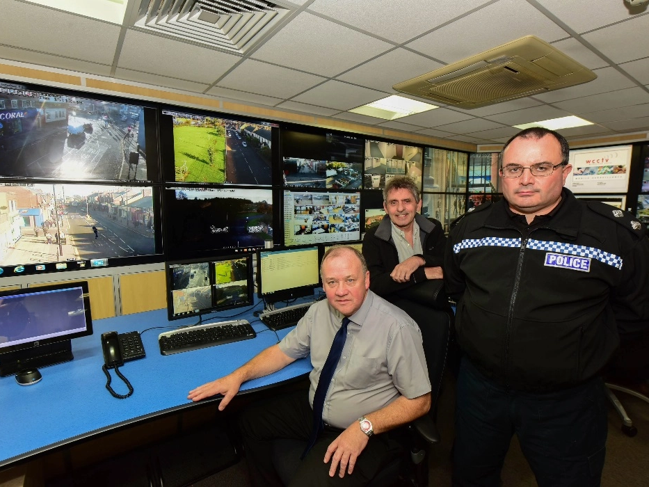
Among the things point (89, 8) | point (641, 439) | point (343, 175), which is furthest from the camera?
point (343, 175)

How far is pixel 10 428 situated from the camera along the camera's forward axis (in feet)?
3.77

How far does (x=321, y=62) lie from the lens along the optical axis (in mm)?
2217

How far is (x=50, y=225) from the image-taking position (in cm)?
239

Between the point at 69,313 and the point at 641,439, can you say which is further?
the point at 641,439

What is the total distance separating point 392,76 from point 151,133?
197cm

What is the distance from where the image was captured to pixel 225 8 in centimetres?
167

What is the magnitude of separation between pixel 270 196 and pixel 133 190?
1.23 m

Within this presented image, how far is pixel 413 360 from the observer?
138 centimetres

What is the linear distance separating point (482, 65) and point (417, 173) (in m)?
2.76

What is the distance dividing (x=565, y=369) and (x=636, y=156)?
186 inches

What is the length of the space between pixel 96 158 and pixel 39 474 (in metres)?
2.03

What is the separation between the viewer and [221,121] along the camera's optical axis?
3.06 m

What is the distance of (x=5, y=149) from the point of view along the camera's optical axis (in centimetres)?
220

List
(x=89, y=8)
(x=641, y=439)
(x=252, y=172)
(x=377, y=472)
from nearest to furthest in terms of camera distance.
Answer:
(x=377, y=472), (x=89, y=8), (x=641, y=439), (x=252, y=172)

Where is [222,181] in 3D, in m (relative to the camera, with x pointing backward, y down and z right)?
(-3.09, -0.58, -0.95)

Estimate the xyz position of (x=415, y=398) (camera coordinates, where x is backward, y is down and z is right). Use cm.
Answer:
(-138, 64, 37)

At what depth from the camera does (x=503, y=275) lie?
1288mm

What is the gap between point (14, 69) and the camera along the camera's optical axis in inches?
86.4

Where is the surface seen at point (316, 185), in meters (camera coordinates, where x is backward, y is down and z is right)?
(-3.72, -0.65, -0.09)

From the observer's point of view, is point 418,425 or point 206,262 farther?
point 206,262

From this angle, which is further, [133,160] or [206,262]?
[133,160]

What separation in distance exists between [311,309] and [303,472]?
67cm
